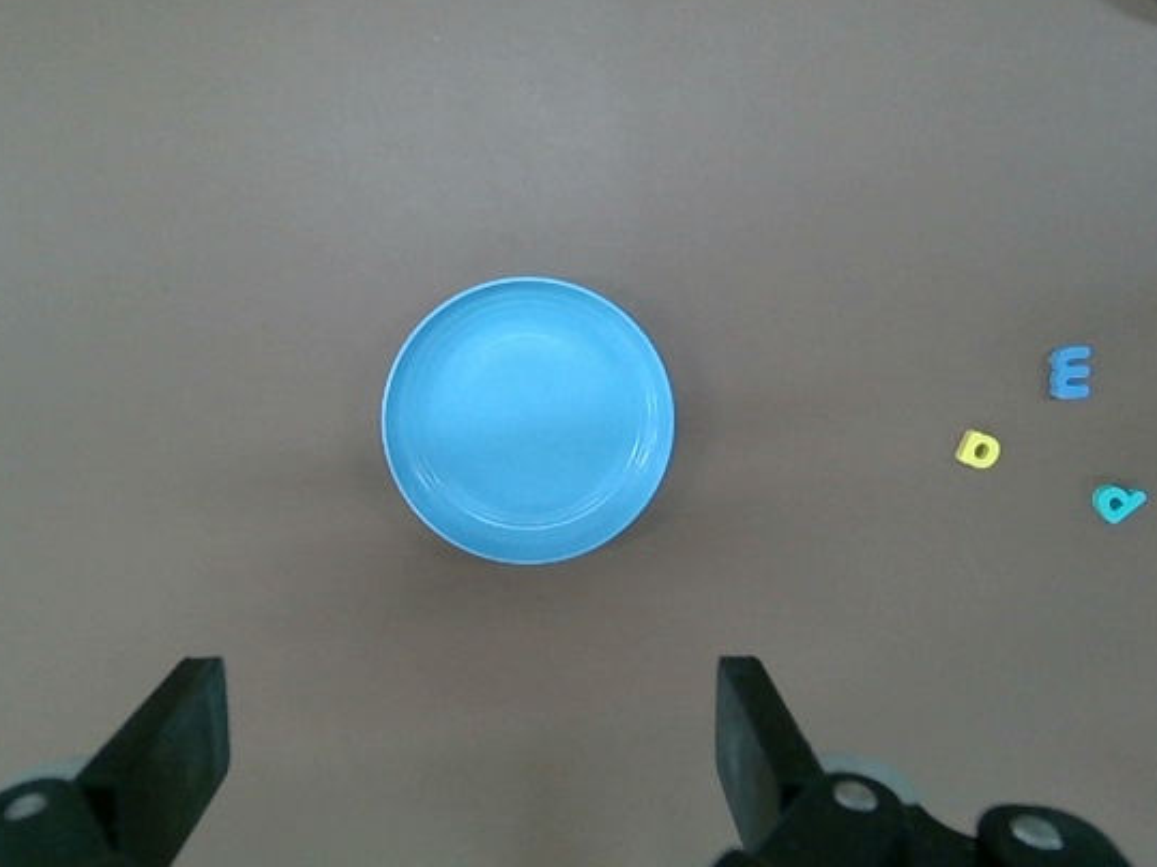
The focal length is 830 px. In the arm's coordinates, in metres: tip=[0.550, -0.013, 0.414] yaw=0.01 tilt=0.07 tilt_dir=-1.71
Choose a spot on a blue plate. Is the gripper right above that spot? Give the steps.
Blue plate: at (529, 421)
Where the gripper would land: (517, 357)
Error right in the picture ~ 0.008 m
Error up in the picture ~ -0.045 m
Picture right, in the arm's axes = (cos(yaw), sin(yaw)) = (cos(0.01), sin(0.01)) = (1.000, 0.010)
Picture up, in the arm's axes = (-sin(yaw), cos(yaw)) = (-0.010, 1.000)
Move = error right * picture right + error up * picture up = 0.008 * (1.000, 0.010) + (-0.045) * (-0.010, 1.000) = (0.008, -0.045) m
Target = tip + move = (0.550, -0.013) + (0.008, -0.045) = (0.558, -0.058) m
Distance to move = sqrt(0.008**2 + (-0.045)**2) = 0.046 m
Lined up (within 0.02 m)? 0.046 >= 0.02, so no
